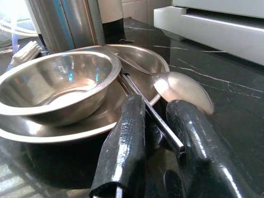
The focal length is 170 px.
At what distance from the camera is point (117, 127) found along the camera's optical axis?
66 millimetres

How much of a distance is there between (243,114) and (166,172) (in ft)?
0.335

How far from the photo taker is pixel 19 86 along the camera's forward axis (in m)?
0.164

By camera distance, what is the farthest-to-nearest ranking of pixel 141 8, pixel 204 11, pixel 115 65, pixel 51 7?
pixel 141 8, pixel 204 11, pixel 51 7, pixel 115 65

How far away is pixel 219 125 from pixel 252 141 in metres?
0.026

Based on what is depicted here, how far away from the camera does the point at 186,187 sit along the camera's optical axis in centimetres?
6.6

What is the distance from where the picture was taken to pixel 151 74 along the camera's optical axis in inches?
7.56

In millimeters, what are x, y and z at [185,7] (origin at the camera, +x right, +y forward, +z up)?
(128, 412, 225)

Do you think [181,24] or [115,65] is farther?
[181,24]

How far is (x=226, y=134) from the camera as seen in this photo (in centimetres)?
13.9

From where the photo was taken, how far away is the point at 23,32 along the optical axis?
429 mm

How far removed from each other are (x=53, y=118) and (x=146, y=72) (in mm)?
114

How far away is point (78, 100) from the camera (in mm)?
125

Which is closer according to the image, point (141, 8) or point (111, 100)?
point (111, 100)

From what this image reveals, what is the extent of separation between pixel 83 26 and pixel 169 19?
0.285 metres

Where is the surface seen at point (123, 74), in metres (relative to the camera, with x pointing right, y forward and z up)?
(-0.010, 0.166, 0.023)

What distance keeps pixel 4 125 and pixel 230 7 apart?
1.192 feet

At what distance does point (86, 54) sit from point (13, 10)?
383 mm

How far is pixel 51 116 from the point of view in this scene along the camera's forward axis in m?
0.126

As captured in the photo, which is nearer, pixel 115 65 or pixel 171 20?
pixel 115 65

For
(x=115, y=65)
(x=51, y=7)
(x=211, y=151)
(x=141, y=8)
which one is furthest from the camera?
(x=141, y=8)

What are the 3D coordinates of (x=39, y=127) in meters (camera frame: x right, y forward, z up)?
(-0.084, 0.149, -0.026)

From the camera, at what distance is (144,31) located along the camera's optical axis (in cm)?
42.9
